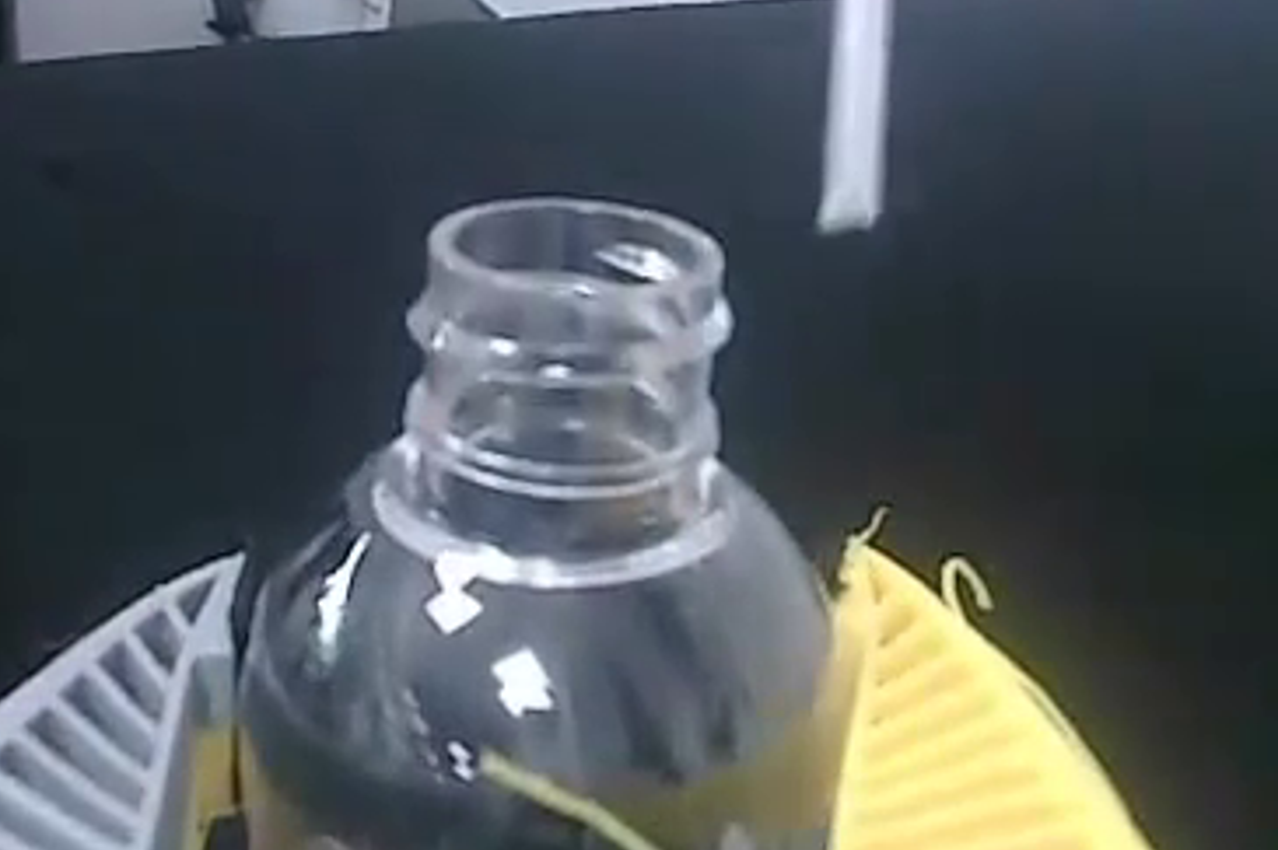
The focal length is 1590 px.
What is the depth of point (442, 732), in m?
0.10
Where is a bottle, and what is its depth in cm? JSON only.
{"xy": [544, 582], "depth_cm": 10.7}
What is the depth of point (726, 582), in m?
0.11
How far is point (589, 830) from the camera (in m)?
0.10
